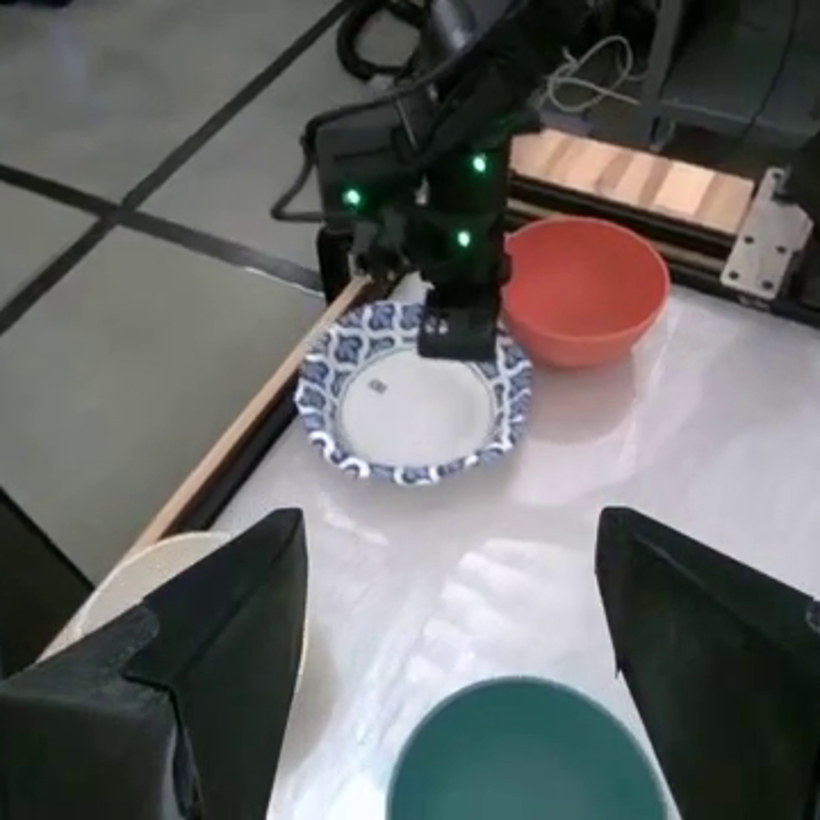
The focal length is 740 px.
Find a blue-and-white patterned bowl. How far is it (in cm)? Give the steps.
Pixel: (408, 417)
Edges: (298, 375), (527, 415)
Size in pixels = sqrt((527 - 298)^2 + (415 - 375)^2) = 232 px
Real size: about 19.8 cm
Distance from the camera = focal length * real size / size in pixels = 740 * 19.8 / 232 = 63.2 cm
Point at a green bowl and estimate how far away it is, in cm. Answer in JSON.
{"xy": [520, 752], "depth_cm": 44.7}
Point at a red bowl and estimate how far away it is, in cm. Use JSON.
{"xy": [586, 292], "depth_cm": 69.7}
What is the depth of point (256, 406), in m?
0.662
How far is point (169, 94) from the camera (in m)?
2.684
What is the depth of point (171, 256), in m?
2.133
